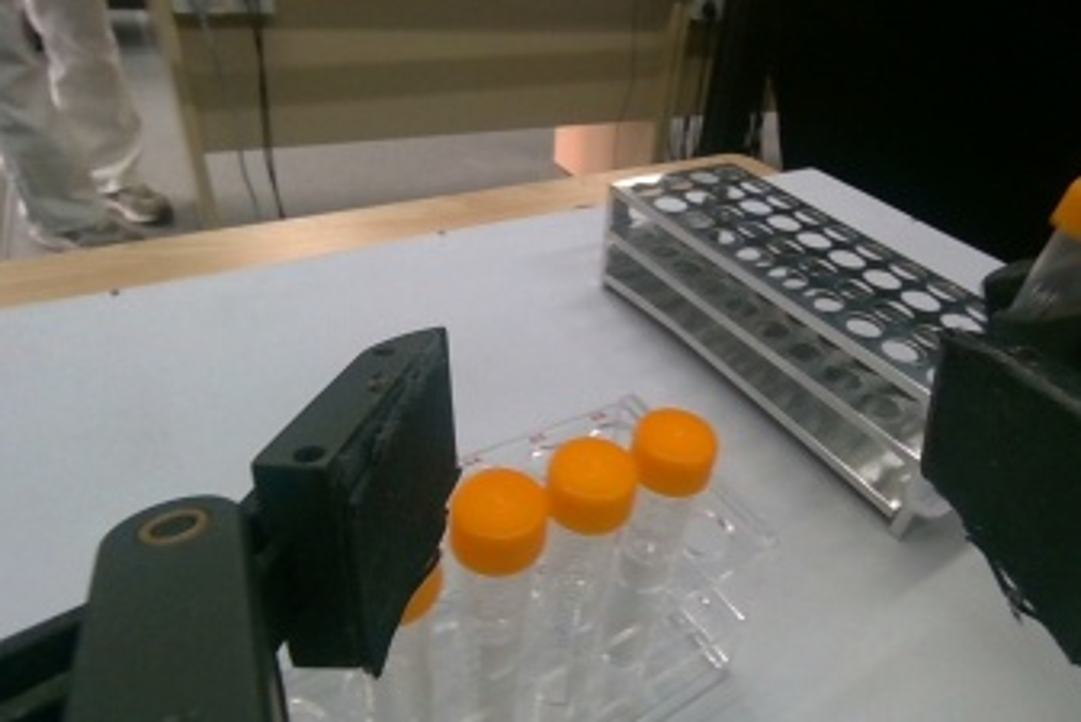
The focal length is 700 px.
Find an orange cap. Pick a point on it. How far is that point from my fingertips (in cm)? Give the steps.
Where the fingertips would meet: at (681, 375), depth ≈ 11.2 cm
Orange cap: at (591, 470), depth ≈ 15.5 cm
Ahead = object depth - fingertip depth = 15.5 - 11.2 = 4.3 cm
Right of the fingertips ≈ -1.6 cm
Down from the fingertips ≈ 2.2 cm
Straight-line distance = sqrt(ahead^2 + right^2 + down^2) = sqrt(4.3^2 + (-1.6)^2 + 2.2^2) = 5.1 cm
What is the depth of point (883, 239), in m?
0.579
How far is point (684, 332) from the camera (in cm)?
40.3
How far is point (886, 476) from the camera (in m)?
0.317
